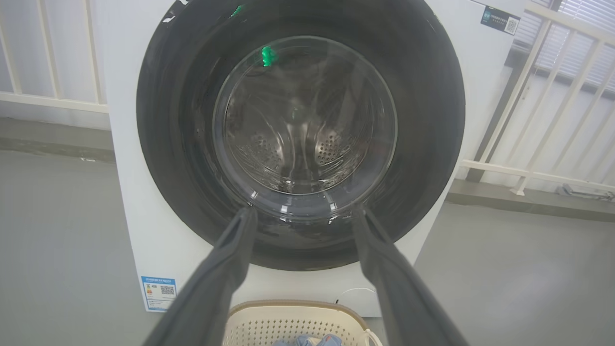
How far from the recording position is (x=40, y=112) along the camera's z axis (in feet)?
4.214

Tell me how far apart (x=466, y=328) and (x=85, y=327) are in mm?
951

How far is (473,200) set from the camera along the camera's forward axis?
146.2 cm

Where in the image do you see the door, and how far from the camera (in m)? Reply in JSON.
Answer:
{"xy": [430, 113], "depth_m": 0.368}

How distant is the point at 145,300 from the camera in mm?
522

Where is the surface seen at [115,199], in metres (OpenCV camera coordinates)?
(-0.745, 0.102, 0.943)

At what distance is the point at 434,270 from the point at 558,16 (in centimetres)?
135.7

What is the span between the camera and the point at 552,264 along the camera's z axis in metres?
1.008

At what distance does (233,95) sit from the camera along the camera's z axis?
386mm

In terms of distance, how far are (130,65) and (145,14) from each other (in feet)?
0.230

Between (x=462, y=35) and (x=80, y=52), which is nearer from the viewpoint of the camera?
(x=462, y=35)

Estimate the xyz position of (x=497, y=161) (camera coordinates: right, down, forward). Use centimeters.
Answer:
(122.3, -7.2, 154.4)

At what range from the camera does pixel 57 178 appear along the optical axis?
1.002m

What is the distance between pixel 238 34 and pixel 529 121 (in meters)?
1.754

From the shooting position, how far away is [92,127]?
1.345 meters

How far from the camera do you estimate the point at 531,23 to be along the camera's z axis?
1192mm

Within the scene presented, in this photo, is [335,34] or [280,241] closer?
[335,34]

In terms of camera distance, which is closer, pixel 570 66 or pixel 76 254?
pixel 76 254
